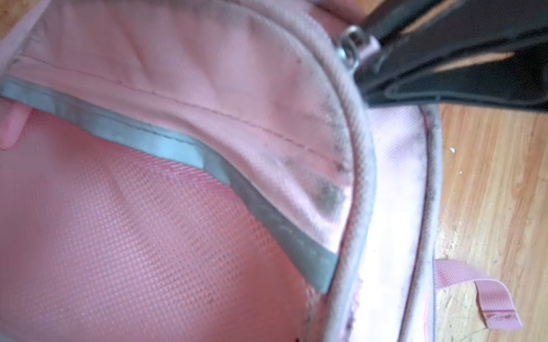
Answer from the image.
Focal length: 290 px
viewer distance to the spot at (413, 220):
4 inches
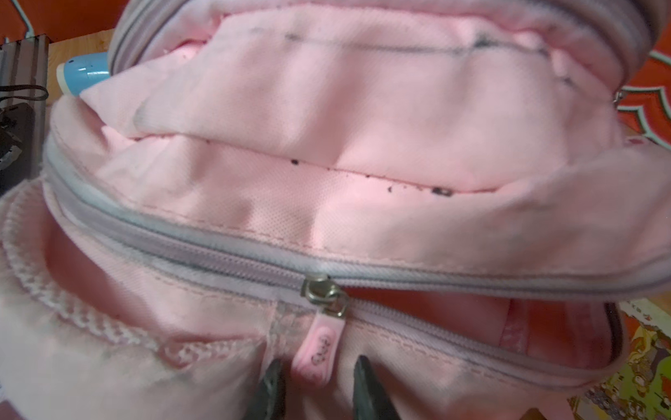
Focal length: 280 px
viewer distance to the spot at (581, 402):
9 inches
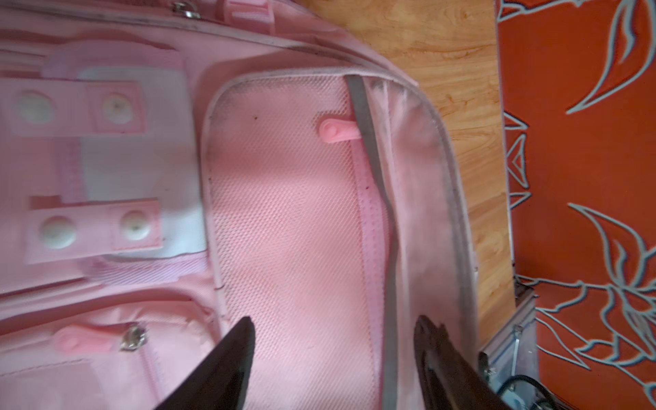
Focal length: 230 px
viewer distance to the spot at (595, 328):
18 inches
